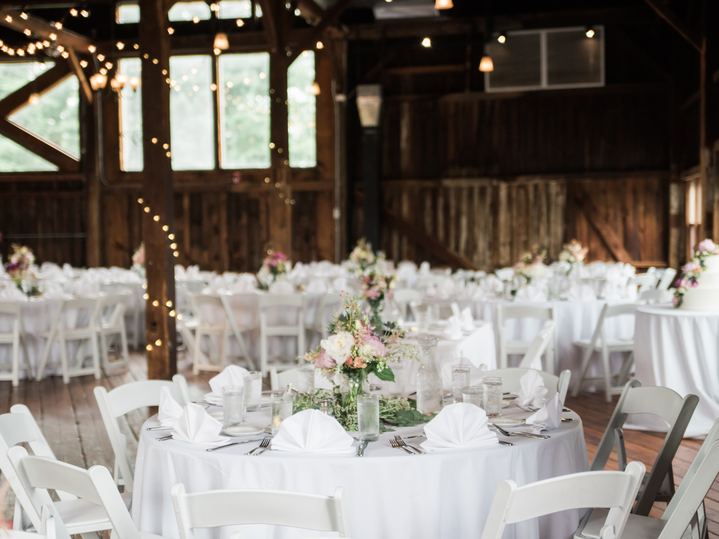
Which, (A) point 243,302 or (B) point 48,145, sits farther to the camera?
(B) point 48,145

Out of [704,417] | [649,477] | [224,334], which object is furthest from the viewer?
[224,334]

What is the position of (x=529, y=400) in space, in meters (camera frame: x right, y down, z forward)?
(0.72, 0.56, 2.97)

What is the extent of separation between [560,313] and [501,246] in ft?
20.8

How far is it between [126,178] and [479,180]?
23.2ft

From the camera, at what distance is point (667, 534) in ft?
6.95

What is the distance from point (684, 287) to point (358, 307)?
357 centimetres

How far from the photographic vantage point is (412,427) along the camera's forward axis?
106 inches

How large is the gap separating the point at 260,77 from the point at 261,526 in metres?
12.5

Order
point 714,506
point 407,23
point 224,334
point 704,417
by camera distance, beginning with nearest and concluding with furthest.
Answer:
1. point 714,506
2. point 704,417
3. point 224,334
4. point 407,23

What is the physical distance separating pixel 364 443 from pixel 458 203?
436 inches

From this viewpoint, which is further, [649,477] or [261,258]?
[261,258]

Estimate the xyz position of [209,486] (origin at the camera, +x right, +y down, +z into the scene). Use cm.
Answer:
(-51, 75, 241)

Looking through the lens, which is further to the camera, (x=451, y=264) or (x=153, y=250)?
(x=451, y=264)

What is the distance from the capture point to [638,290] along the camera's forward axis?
33.2 feet

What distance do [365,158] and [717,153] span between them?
5.85m

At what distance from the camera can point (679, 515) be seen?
2.10 metres

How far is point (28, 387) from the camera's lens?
23.0ft

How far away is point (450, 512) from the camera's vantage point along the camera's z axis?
2.34 metres

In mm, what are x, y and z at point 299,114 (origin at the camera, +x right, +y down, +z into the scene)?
(-1171, -3033, 13652)

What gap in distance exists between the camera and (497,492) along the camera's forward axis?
1827 mm

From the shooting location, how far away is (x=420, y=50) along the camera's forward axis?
13.0 m

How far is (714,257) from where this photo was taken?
5.35 metres
